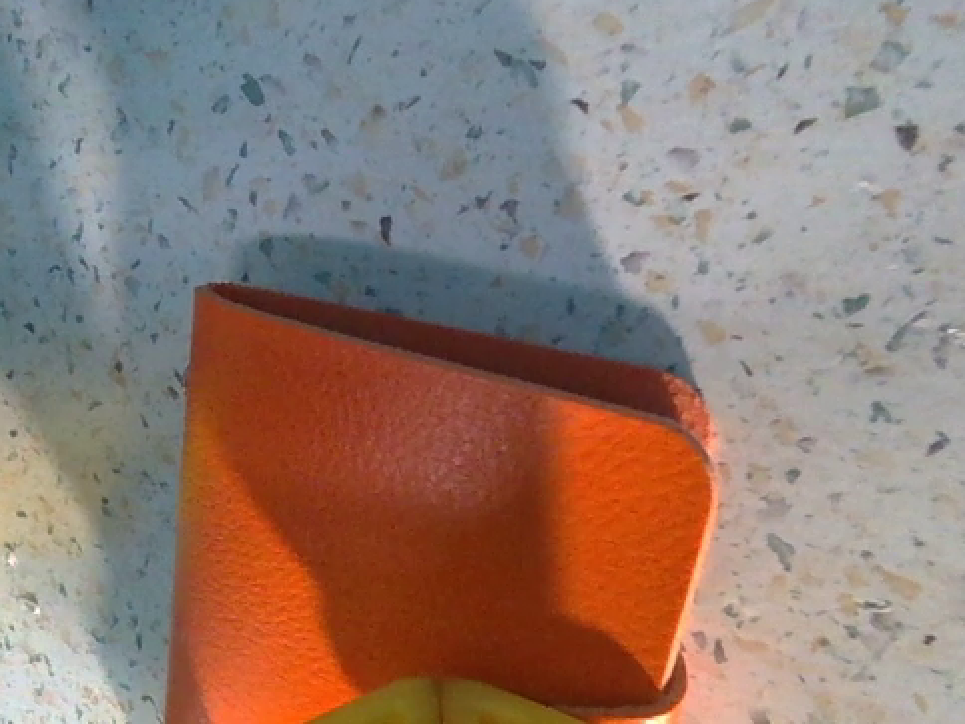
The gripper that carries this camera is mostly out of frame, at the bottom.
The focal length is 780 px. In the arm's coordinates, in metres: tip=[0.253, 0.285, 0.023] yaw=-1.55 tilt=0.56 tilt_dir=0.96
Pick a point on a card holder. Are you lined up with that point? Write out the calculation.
Card holder: pixel (431, 525)
Spot straight below the gripper: (496, 670)
Gap right in the image ≈ -0.003 m
Gap up in the image ≈ 0.024 m
Image right, in the arm's axes = (cos(yaw), sin(yaw)) = (cos(-1.55), sin(-1.55)) = (0.021, -1.000)
Image up, in the arm's axes = (-sin(yaw), cos(yaw)) = (1.000, 0.021)
Move = gap right * image right + gap up * image up = -0.003 * (0.021, -1.000) + 0.024 * (1.000, 0.021) = (0.024, 0.004) m
New position = tip + move = (0.253, 0.285) + (0.024, 0.004) = (0.277, 0.289) m
Length of the move = sqrt(0.024^2 + 0.004^2) = 0.024 m
Lined up (within 0.02 m)? 0.024 >= 0.02, so no
